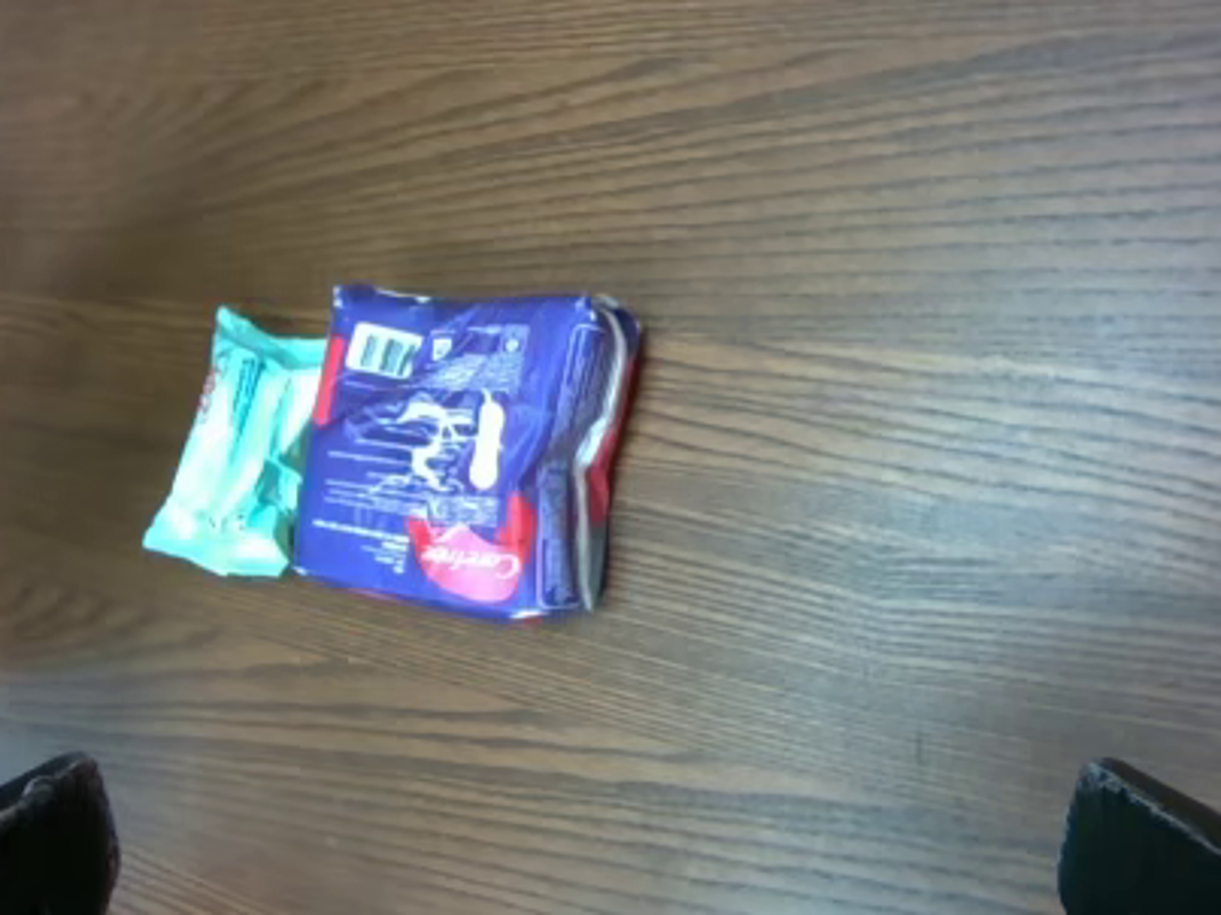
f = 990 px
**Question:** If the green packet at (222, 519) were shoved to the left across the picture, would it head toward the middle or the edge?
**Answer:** The edge

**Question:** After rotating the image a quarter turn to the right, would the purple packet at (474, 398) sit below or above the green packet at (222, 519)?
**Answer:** Below

